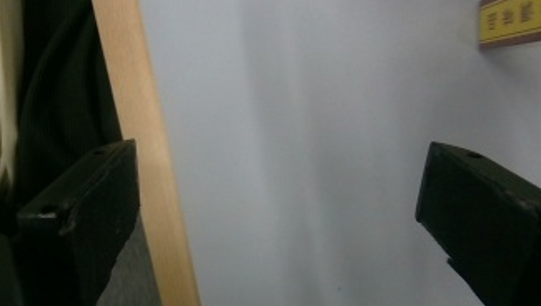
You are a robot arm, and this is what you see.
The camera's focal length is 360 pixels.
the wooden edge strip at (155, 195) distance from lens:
199 millimetres
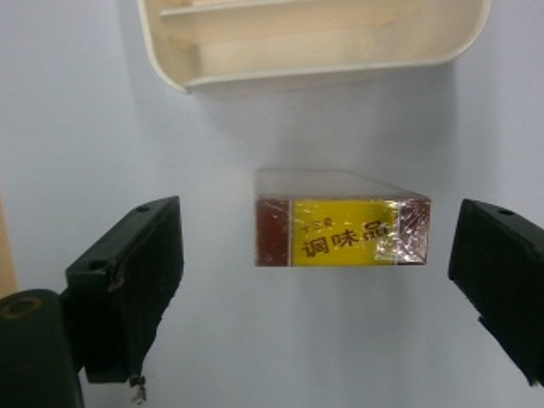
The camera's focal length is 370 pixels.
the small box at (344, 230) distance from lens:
122 millimetres
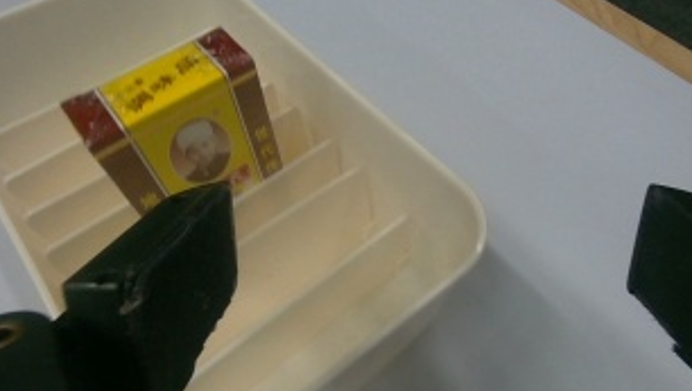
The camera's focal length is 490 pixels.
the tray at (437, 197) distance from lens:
190 millimetres
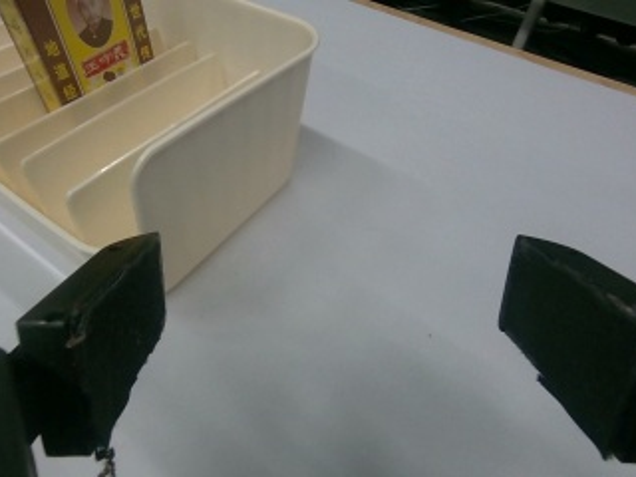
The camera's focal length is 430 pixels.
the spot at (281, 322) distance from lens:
209 millimetres
